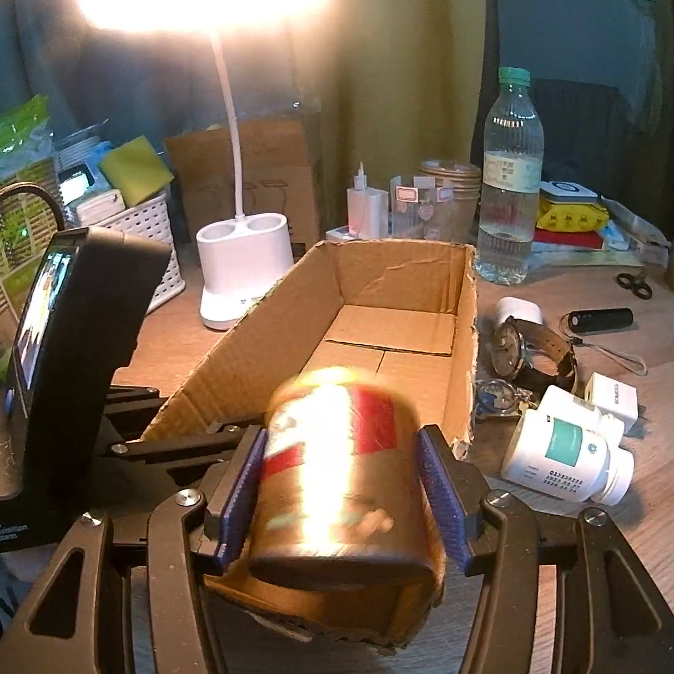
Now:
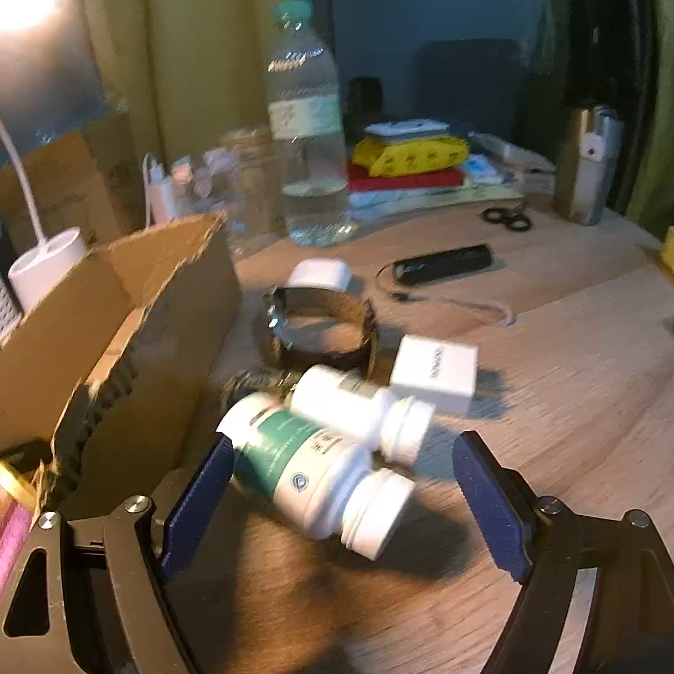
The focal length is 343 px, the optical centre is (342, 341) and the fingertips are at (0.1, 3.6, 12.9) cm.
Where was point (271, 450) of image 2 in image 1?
[568, 446]
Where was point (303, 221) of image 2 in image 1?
[487, 258]
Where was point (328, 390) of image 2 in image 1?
[569, 403]
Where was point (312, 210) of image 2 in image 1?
[498, 251]
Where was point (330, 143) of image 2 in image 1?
[533, 201]
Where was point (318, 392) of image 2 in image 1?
[563, 403]
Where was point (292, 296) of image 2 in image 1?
[519, 327]
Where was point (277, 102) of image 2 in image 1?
[498, 155]
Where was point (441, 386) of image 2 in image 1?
[620, 411]
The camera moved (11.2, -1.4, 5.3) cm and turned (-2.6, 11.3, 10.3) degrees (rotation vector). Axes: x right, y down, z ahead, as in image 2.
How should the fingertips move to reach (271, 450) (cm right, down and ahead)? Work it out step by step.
Match in image 1: (568, 446)
Lens distortion: too large to triangulate
Depth by eye: about 10.9 cm
Right of the camera: about -2.4 cm
Down from the camera: about 3.6 cm
From the fingertips = (right, down, depth) - fingertips = (-2.4, 3.6, 10.9) - (0.1, 3.6, 12.9) = (-2.5, 0.0, -2.0) cm
Would the fingertips close on that exact spot? maybe
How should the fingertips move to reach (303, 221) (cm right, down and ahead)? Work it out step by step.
Match in image 1: (487, 258)
Lens distortion: too large to triangulate
Depth by eye: about 30.1 cm
Right of the camera: about -3.6 cm
Down from the camera: about -11.1 cm
From the fingertips = (right, down, depth) - fingertips = (-3.6, -11.1, 30.1) - (0.1, 3.6, 12.9) = (-3.7, -14.7, 17.2) cm
Would the fingertips close on that exact spot? no
